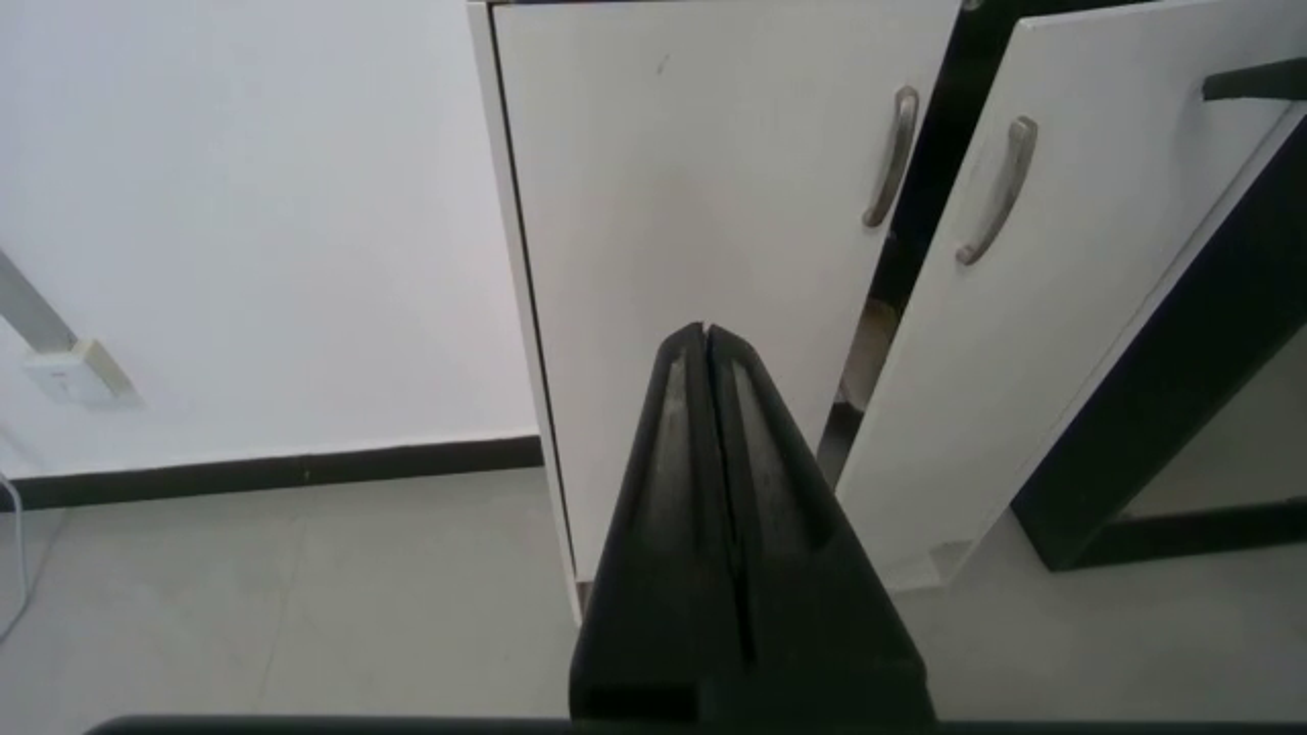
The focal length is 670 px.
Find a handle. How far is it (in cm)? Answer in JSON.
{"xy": [1024, 131], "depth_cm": 37.0}
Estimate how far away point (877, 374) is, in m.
0.55
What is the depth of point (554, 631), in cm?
83.1
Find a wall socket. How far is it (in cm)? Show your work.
Position in the image: (78, 376)
Edge pixels: (39, 387), (116, 365)
Apparent size = sqrt((116 - 39)^2 + (387 - 365)^2) = 80 px
True size: about 8.6 cm
Distance = focal length * true size / apparent size = 670 * 8.6 / 80 = 72.0 cm
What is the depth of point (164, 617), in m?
0.83
